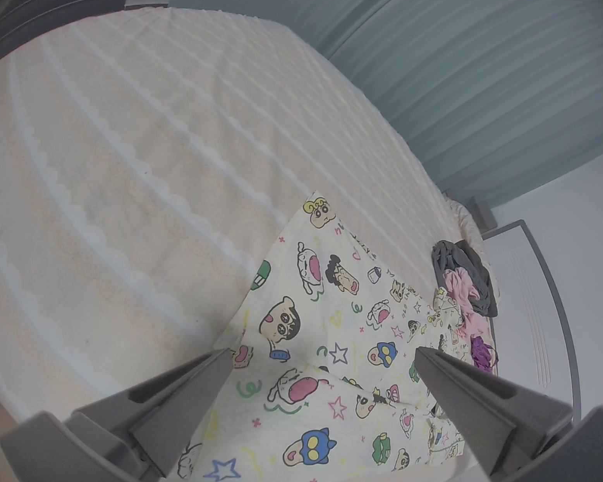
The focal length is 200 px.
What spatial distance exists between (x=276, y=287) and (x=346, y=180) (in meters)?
0.28

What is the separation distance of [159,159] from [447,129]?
1.63m

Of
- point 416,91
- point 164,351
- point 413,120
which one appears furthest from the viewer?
point 413,120

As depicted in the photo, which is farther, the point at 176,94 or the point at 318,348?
the point at 176,94

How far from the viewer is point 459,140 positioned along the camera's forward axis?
109.9cm

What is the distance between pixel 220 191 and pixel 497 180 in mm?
1992

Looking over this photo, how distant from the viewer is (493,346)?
2.399ft

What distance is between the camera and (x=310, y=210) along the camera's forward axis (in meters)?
0.28

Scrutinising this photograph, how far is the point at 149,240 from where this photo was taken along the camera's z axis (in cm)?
15.4

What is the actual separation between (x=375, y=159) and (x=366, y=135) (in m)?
0.11

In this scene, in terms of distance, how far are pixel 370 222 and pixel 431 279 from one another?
267 mm

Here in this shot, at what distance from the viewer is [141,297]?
0.433 feet

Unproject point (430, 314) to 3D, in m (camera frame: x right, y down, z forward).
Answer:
(0.287, 0.164, 0.378)

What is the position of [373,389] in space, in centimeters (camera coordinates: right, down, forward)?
(9.1, 19.5, 21.2)

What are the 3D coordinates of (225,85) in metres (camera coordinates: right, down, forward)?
(-0.138, -0.274, 0.297)

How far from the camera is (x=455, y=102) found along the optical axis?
3.115 ft

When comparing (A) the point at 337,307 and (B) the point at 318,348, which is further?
(A) the point at 337,307

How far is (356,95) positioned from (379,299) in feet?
3.08

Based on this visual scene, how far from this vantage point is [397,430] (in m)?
0.19

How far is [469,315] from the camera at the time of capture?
1.492 feet

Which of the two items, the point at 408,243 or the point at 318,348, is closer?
the point at 318,348

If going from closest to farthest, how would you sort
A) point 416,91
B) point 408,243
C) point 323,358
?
point 323,358, point 408,243, point 416,91

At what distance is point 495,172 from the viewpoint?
113.9 cm
